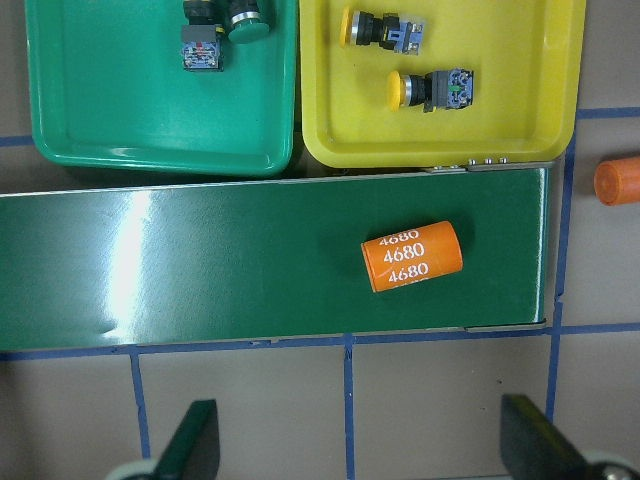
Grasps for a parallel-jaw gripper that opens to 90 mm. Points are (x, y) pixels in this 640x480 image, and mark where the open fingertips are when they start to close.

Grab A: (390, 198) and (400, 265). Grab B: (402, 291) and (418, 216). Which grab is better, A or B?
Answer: B

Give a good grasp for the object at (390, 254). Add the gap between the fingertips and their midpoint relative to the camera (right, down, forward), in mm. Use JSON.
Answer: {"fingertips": [[403, 218], [416, 288]], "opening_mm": 68, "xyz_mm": [81, 13, 430]}

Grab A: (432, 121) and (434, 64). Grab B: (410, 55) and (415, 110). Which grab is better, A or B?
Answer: A

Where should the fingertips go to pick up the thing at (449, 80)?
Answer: [[425, 123], [427, 62]]

